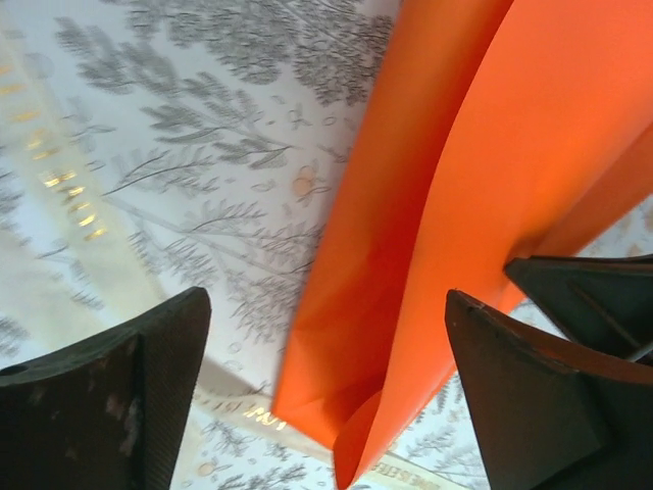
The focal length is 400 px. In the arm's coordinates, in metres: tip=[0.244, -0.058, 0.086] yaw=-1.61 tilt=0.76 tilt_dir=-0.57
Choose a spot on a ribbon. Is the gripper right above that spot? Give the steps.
Ribbon: pixel (240, 409)
Where the gripper would land: (265, 251)
Gap right in the image ≈ -0.018 m
Gap up in the image ≈ -0.097 m
Image right, in the arm's axes = (cos(yaw), sin(yaw)) = (cos(-1.61), sin(-1.61)) = (-0.039, -0.999)
Image up, in the arm's axes = (-sin(yaw), cos(yaw)) = (0.999, -0.039)
Move = gap right × image right + gap up × image up = -0.018 × (-0.039, -0.999) + (-0.097) × (0.999, -0.039) = (-0.096, 0.022) m
New position = tip + move = (0.244, -0.058) + (-0.096, 0.022) = (0.148, -0.036) m
Length of the move = √((-0.096)² + 0.022²) = 0.098 m
Lined up (within 0.02 m)? 0.098 ≥ 0.02, so no
